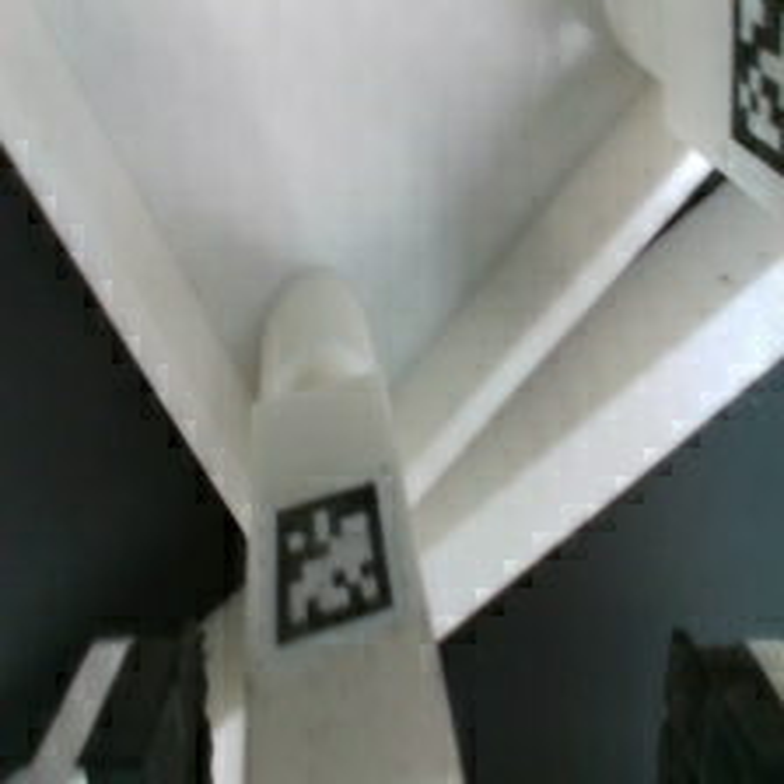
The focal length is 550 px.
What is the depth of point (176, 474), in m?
0.169
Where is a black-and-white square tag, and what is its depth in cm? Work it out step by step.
Position in the image: (330, 551)
Opposite edges: (278, 569), (386, 559)
Size in pixels = √((386 - 278)² + (569 - 559)²) = 108 px
Real size ≈ 2.0 cm
Distance = focal length · real size / size in pixels = 550 · 2.0 / 108 = 10.2 cm
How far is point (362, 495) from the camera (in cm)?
10.9
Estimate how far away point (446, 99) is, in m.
0.152
